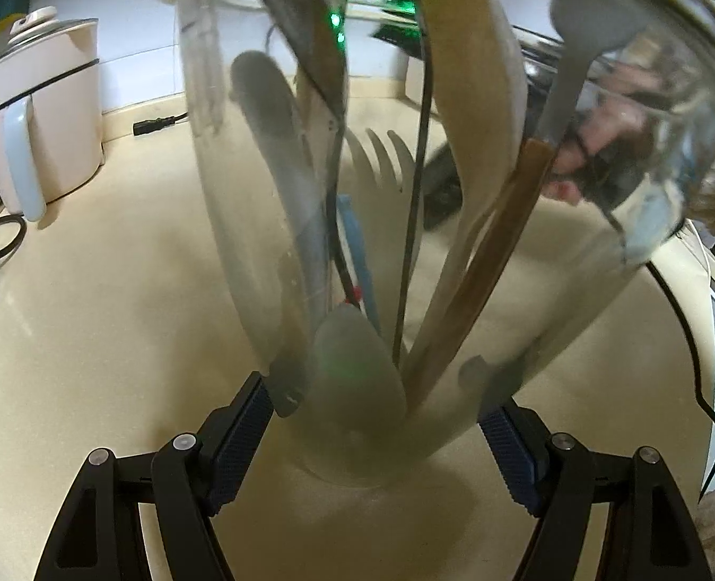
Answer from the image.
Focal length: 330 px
**Question:** Tell me the distance between the camera and the point at column 183, row 378. Roughly is fine.
**Answer:** The estimated depth of the point at column 183, row 378 from the camera is 0.14 metres.

**Question:** Tell me the distance between the camera and the point at column 279, row 480. Roughly is fine.
**Answer:** The estimated depth of the point at column 279, row 480 from the camera is 0.12 metres.

**Question:** Tell me the distance between the camera and the point at column 228, row 513. Roughly is fine.
**Answer:** The estimated depth of the point at column 228, row 513 from the camera is 0.10 metres.

**Question:** Tell me the distance between the camera and the point at column 139, row 443. Roughly is fine.
**Answer:** The estimated depth of the point at column 139, row 443 from the camera is 0.12 metres.

**Question:** Tell me the distance between the camera and the point at column 151, row 237. Roughly is fine.
**Answer:** The estimated depth of the point at column 151, row 237 from the camera is 0.21 metres.

**Question:** Tell me the distance between the camera and the point at column 434, row 512. Roughly is fine.
**Answer:** The estimated depth of the point at column 434, row 512 from the camera is 0.11 metres.

**Question:** how far away is the point at column 144, row 313 from the camera in this shot
Roughly is fine.
**Answer:** Along the camera's viewing axis, the point at column 144, row 313 is 0.17 metres out.

